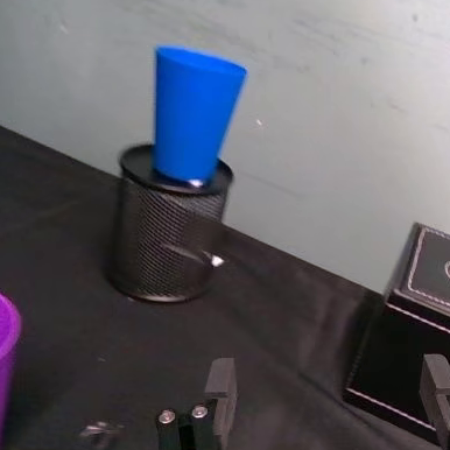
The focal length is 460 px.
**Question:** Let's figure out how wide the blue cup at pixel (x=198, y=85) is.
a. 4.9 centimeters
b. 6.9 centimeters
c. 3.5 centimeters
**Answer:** a.

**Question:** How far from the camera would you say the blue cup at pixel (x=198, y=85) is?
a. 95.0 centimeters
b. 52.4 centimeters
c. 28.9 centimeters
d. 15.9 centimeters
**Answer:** c.

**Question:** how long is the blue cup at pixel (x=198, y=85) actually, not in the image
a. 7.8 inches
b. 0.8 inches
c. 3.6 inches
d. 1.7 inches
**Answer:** c.

